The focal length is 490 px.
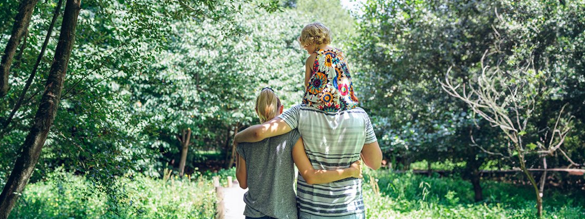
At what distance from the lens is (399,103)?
11348 mm

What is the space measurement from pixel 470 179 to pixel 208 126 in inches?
322

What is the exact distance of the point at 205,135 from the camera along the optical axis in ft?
52.2

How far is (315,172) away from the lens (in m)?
2.56

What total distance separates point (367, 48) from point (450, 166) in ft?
13.7

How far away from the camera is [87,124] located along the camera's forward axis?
13.9 feet

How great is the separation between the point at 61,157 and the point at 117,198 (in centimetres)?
85

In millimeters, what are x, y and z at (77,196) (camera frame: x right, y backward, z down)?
(-3600, -8166, 1457)

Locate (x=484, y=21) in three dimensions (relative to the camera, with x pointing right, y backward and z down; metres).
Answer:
(3.85, -10.00, -1.77)

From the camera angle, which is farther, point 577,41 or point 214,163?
point 214,163

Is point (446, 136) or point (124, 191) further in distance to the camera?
point (446, 136)

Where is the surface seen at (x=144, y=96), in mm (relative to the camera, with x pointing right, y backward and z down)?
(-3665, -12089, -311)

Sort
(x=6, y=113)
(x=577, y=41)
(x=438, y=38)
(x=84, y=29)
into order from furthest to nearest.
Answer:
(x=438, y=38)
(x=577, y=41)
(x=84, y=29)
(x=6, y=113)

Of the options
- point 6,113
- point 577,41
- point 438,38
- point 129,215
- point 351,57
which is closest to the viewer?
point 6,113

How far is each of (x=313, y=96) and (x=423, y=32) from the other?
27.2 ft

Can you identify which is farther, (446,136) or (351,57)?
(351,57)

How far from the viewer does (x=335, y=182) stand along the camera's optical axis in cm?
264

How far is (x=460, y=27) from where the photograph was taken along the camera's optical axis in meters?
10.2

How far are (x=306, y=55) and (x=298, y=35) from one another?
80cm

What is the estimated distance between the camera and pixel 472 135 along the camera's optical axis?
10.3 metres

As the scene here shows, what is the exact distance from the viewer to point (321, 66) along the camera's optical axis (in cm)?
268

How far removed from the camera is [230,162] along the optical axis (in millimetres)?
17849

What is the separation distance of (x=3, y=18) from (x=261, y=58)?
8591 mm
